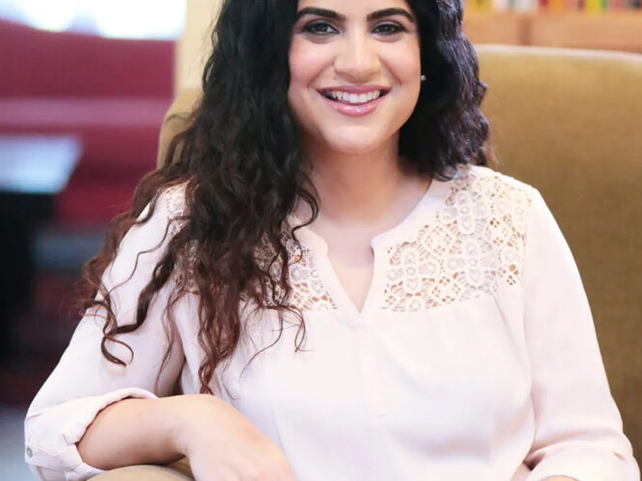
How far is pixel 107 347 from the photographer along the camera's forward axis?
2130 millimetres

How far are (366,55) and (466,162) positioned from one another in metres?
0.35

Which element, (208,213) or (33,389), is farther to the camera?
(33,389)

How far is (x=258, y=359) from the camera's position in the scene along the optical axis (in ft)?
6.93

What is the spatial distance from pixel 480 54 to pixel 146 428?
1001 millimetres

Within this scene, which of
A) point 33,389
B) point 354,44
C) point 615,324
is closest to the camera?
point 354,44

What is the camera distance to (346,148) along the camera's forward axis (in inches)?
82.3

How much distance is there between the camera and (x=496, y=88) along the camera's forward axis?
265 centimetres

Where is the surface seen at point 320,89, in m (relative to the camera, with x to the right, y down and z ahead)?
(0.00, -0.19, 2.10)

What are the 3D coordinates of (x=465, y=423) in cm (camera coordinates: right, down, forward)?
(18, 23, 207)

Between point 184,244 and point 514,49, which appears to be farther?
point 514,49

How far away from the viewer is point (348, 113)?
6.79ft

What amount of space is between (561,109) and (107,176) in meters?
4.10

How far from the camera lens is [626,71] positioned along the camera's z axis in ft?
8.61

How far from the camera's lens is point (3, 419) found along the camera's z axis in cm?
474

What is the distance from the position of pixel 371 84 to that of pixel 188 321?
0.39m

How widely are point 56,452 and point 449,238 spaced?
0.59m

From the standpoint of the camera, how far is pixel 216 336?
2.11 metres

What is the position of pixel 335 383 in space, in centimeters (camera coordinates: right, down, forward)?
(2, 18, 206)

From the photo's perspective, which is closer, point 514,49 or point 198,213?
point 198,213

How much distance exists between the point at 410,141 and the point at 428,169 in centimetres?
5

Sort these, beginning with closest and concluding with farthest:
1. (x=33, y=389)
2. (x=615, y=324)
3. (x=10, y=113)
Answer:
(x=615, y=324)
(x=33, y=389)
(x=10, y=113)

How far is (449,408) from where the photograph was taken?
2068 millimetres
